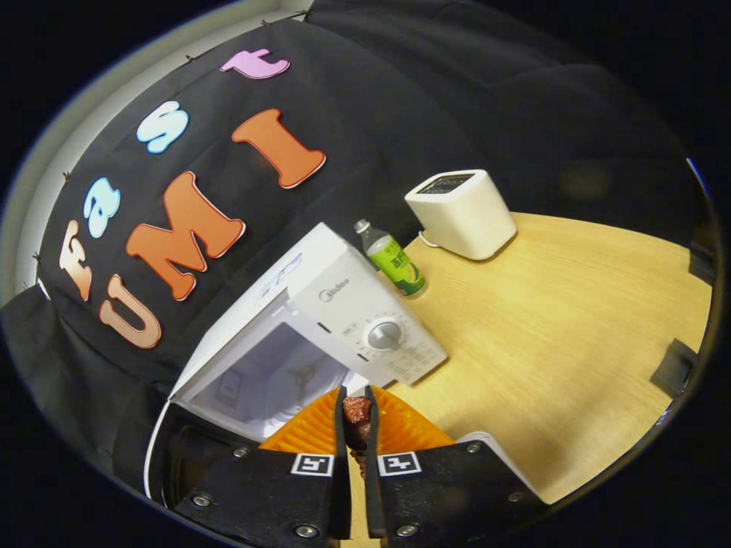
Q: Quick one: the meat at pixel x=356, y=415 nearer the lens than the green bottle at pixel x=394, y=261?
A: Yes.
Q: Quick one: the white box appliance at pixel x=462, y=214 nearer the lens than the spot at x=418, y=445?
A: No.
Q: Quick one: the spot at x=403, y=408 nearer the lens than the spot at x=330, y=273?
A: Yes.
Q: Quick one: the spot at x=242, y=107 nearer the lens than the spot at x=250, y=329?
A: No.
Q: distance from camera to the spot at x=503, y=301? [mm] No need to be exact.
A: 363 millimetres.
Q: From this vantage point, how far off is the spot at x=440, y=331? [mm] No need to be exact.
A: 394 millimetres.
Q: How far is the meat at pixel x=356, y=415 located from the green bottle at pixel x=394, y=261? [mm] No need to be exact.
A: 382 millimetres.
